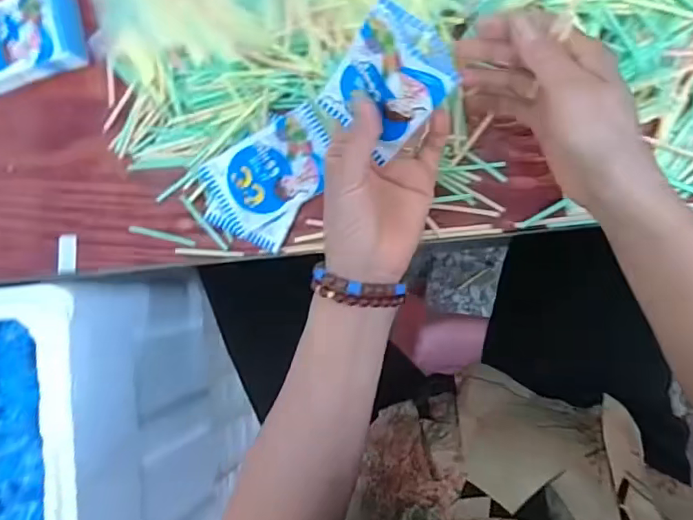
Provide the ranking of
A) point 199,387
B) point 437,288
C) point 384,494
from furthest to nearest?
point 437,288
point 199,387
point 384,494

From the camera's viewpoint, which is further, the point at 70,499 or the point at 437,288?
the point at 437,288

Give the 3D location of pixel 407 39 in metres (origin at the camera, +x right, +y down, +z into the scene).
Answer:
(0.035, -0.122, 0.283)

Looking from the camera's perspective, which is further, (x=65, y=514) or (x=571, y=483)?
(x=65, y=514)

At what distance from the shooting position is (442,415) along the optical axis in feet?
1.439

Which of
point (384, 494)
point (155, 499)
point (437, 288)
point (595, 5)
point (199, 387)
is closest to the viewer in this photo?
point (595, 5)

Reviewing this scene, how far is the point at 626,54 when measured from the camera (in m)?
0.363

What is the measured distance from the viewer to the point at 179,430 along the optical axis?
0.610 meters

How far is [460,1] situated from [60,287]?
1.341 ft

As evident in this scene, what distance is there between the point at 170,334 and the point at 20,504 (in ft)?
0.825

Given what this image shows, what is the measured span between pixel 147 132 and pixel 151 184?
0.046 m

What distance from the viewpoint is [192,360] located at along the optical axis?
648 millimetres

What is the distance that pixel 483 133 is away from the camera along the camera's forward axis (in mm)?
406

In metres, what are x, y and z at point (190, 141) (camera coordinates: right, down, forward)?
(-0.133, -0.104, 0.460)

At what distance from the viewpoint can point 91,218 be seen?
49.2 centimetres

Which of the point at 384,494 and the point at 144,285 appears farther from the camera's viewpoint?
the point at 144,285

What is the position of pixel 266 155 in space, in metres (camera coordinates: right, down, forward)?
(-0.064, -0.087, 0.432)

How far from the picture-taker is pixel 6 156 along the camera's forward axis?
1.657 ft

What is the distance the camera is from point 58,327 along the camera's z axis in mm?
467

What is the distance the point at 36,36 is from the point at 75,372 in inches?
11.69

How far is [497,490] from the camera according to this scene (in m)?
0.373

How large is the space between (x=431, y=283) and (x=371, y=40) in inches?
29.94

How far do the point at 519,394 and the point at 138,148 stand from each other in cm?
39.5
